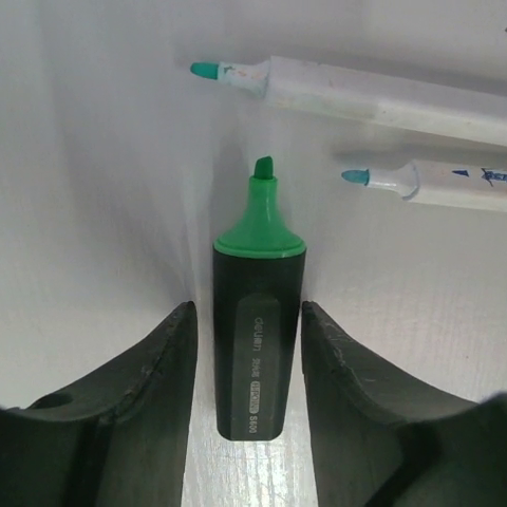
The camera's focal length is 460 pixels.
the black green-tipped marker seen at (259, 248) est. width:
1.0 inches
